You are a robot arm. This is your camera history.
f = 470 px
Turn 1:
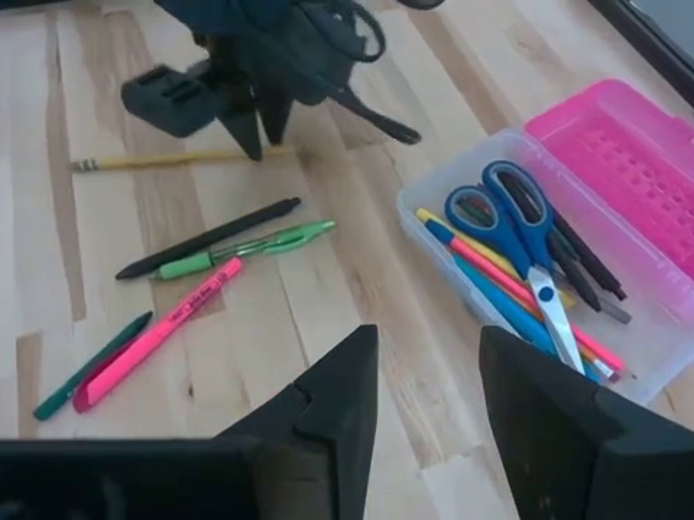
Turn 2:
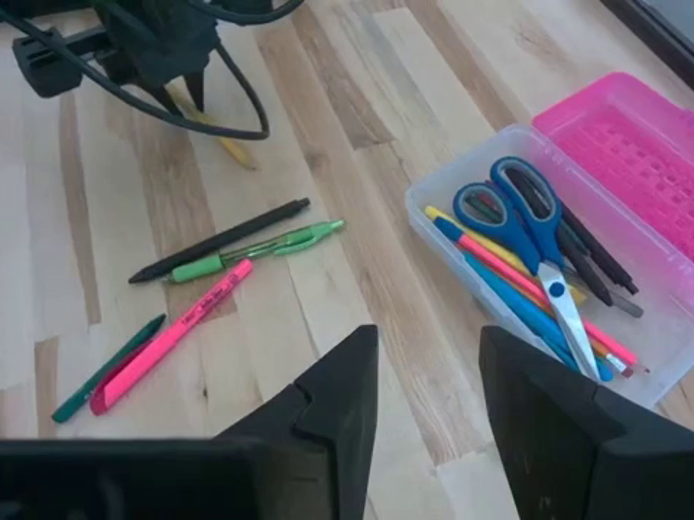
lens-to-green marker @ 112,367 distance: 321 millimetres.
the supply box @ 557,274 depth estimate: 324 millimetres.
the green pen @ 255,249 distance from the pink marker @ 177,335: 83 millimetres.
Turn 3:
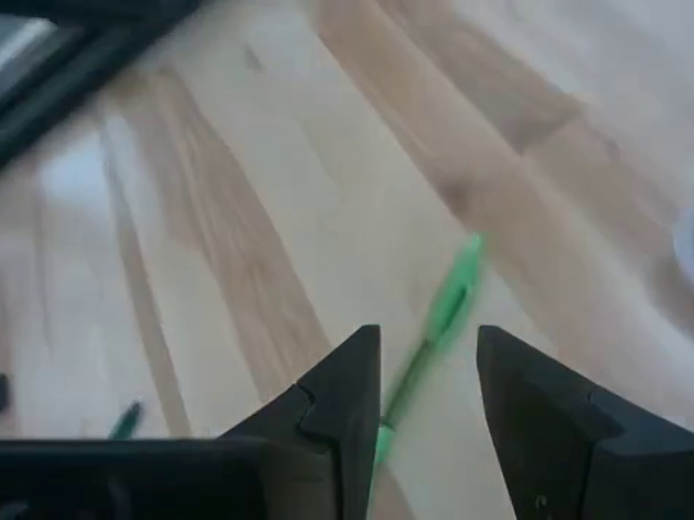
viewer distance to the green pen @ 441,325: 213 millimetres.
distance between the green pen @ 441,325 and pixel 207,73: 276 millimetres.
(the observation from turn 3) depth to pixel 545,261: 204 millimetres.
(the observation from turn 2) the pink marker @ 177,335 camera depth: 329 millimetres.
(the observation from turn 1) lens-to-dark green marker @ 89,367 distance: 316 millimetres.
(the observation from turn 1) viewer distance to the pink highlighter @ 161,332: 325 millimetres.
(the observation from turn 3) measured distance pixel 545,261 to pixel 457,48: 143 millimetres.
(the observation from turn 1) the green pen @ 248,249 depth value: 362 millimetres.
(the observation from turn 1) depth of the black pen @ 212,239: 365 millimetres.
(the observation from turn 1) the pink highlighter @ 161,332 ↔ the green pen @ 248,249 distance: 84 millimetres.
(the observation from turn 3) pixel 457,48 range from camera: 269 millimetres.
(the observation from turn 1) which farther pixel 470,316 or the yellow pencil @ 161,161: The yellow pencil @ 161,161.
